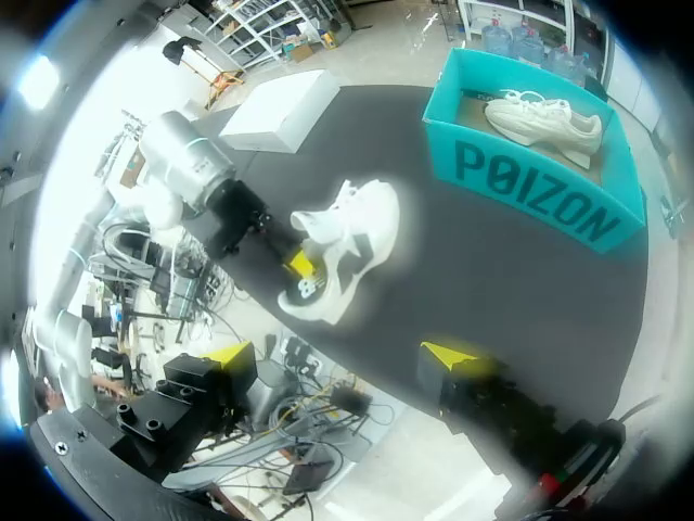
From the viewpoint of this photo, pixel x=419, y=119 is 17.5 in away.
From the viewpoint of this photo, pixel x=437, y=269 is 14.6 in away.
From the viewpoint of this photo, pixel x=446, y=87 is 12.0 in away.
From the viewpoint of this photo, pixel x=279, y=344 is 49.6 in away.
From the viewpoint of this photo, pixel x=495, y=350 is 11.6 in away.
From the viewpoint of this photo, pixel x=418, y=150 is 17.0 in away.
